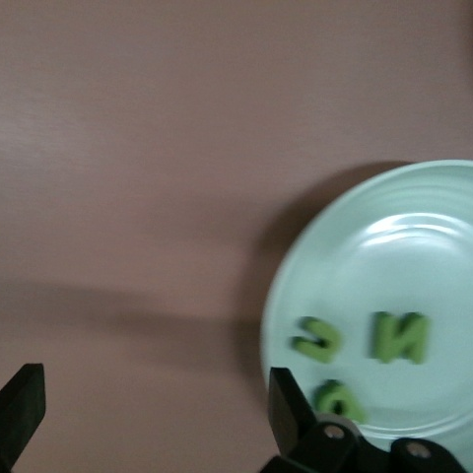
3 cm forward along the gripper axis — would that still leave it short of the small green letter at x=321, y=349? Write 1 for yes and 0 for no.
1
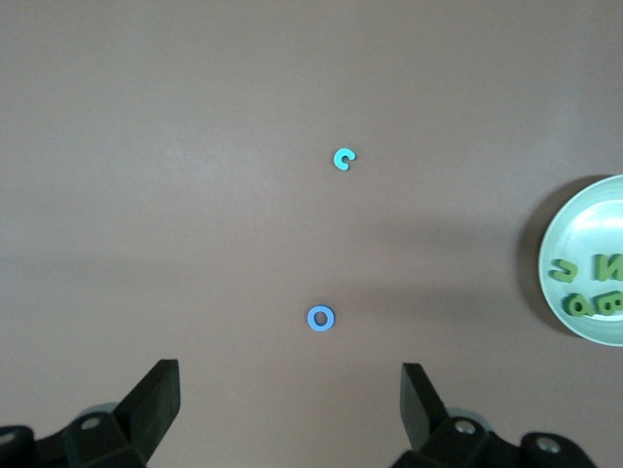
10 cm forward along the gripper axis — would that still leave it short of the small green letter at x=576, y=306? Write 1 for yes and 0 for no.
1
